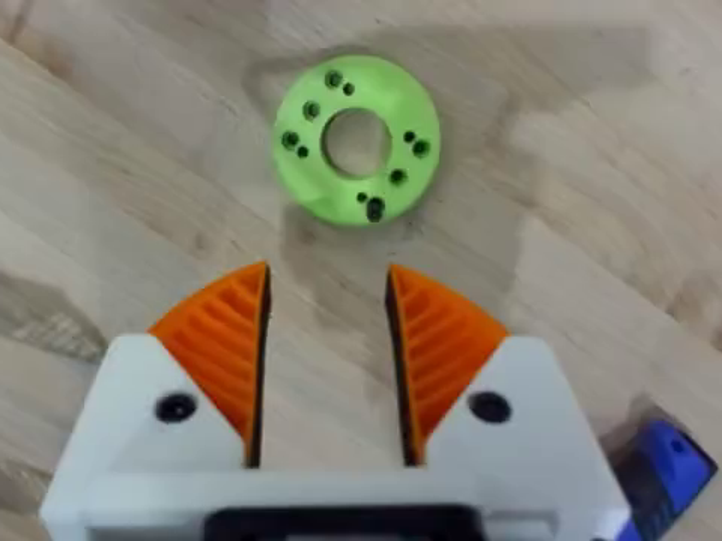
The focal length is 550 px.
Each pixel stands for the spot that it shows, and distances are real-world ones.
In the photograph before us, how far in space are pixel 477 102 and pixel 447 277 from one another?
0.099 metres

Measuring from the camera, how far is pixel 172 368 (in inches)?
4.85

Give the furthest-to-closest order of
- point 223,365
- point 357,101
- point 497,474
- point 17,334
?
point 17,334, point 357,101, point 223,365, point 497,474

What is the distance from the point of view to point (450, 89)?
0.977 feet

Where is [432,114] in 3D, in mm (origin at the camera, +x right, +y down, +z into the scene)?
(36, -80, 284)

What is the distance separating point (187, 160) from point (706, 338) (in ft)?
1.051

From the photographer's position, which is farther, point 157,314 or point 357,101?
point 157,314

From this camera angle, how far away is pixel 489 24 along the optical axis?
0.288m

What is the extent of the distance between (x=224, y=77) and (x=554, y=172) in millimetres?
188

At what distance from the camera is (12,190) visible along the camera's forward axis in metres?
0.314

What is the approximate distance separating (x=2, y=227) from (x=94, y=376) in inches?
4.34

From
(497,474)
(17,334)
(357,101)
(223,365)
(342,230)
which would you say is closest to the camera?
(497,474)

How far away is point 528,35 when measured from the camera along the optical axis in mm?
290

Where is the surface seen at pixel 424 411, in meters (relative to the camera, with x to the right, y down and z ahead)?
(0.014, 0.031, 0.123)

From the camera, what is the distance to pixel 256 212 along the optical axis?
1.044 ft

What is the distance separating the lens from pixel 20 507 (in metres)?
0.387

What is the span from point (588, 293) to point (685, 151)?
0.299 ft

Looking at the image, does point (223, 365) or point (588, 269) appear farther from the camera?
point (588, 269)

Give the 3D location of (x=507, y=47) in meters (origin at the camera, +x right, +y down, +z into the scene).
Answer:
(0.076, -0.117, 0.292)

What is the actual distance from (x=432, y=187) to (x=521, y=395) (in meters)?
0.205

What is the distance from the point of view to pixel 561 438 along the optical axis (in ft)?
0.371

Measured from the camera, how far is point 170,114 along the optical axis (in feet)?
0.989

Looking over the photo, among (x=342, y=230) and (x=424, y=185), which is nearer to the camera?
(x=424, y=185)
